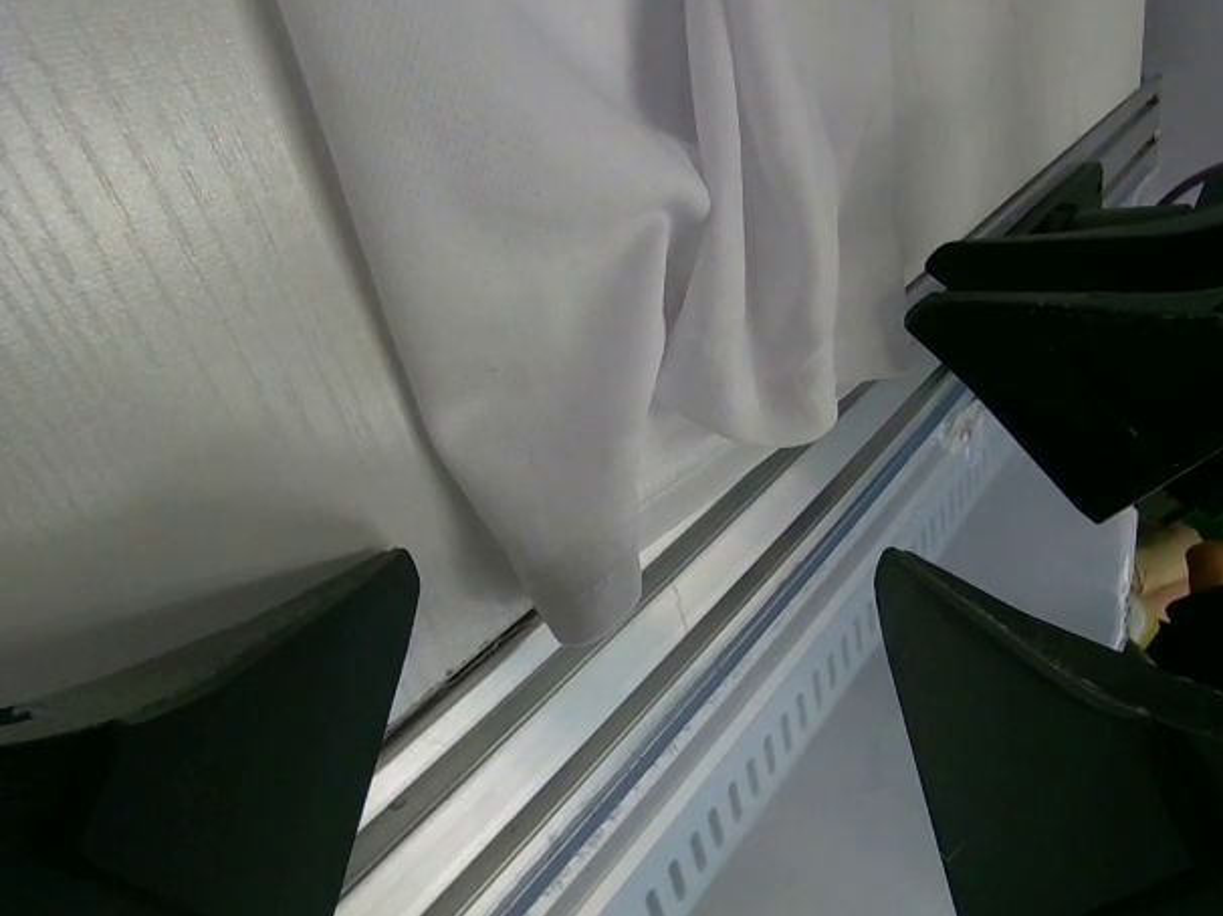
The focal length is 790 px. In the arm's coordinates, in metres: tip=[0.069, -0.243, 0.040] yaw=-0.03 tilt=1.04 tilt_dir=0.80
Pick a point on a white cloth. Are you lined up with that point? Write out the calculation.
White cloth: at (616, 186)
Going straight down, the gripper lands at: (563, 545)
Offset right in the image ≈ 0.021 m
Offset up in the image ≈ 0.073 m
Image right, in the arm's axes = (cos(yaw), sin(yaw)) = (cos(-0.03), sin(-0.03)) = (1.000, -0.030)
Image up, in the arm's axes = (-sin(yaw), cos(yaw)) = (0.030, 1.000)
Move = offset right · image right + offset up · image up = 0.021 · (1.000, -0.030) + 0.073 · (0.030, 1.000) = (0.023, 0.072) m
Goal = tip + move = (0.069, -0.243) + (0.023, 0.072) = (0.092, -0.171) m
Distance to move = √(0.023² + 0.072²) = 0.076 m
Lined up (within 0.02 m)? 0.076 ≥ 0.02, so no
